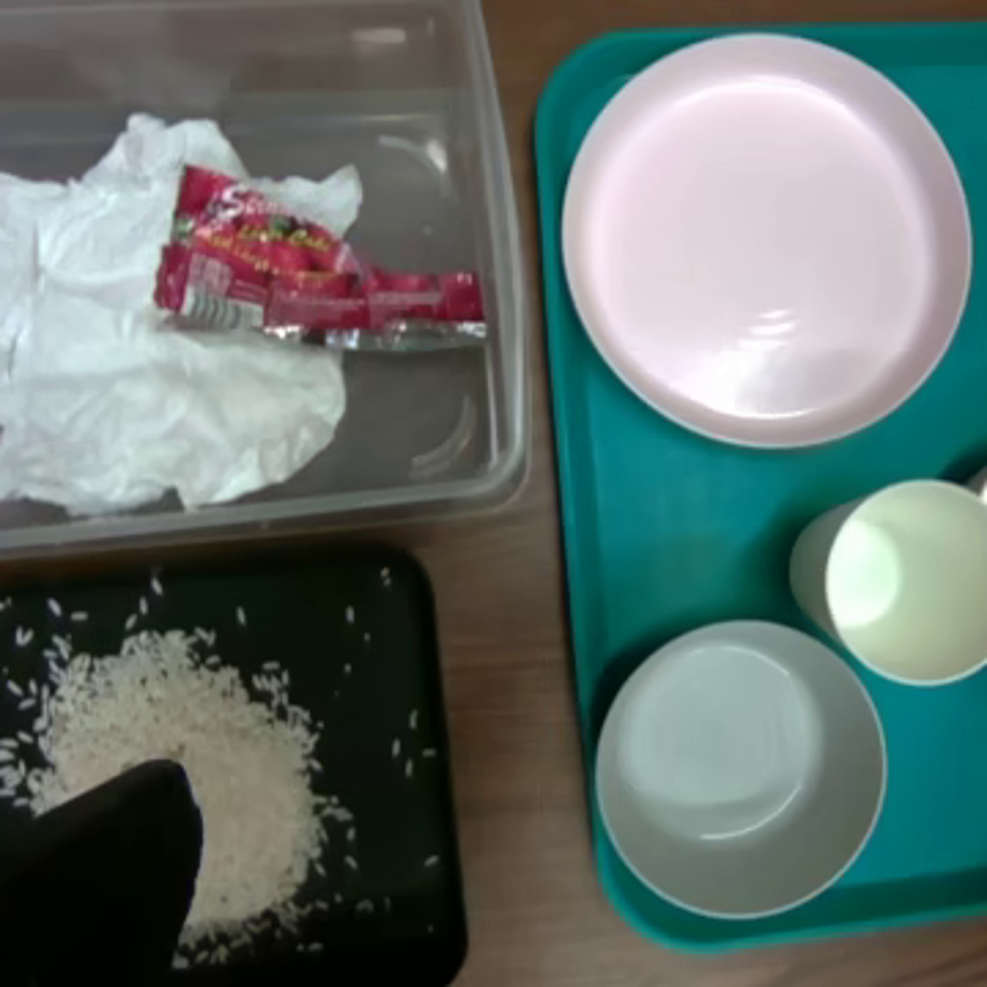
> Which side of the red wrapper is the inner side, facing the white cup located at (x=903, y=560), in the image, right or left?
right
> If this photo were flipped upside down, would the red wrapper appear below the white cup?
yes
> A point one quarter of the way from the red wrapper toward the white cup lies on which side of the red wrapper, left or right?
right
